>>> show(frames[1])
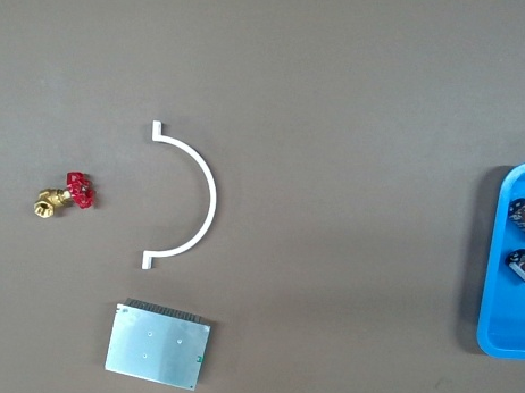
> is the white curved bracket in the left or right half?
left
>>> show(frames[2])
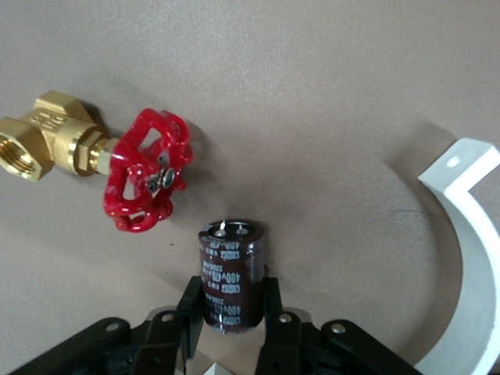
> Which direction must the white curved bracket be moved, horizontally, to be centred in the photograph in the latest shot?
left
